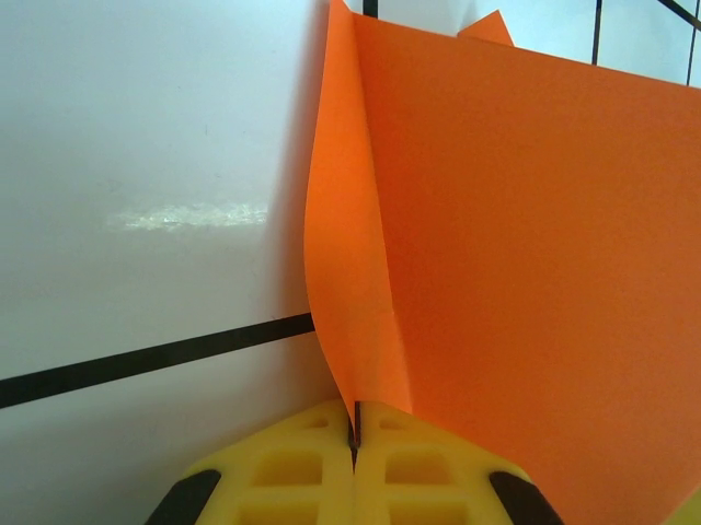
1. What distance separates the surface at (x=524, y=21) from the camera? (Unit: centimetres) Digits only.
11.8
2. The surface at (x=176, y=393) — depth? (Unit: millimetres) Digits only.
72
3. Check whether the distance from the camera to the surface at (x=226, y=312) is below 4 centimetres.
Nope.
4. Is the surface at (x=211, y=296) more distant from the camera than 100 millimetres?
Nope.
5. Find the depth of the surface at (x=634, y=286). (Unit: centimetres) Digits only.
9.1
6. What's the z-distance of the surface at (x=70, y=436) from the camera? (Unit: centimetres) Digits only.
6.3
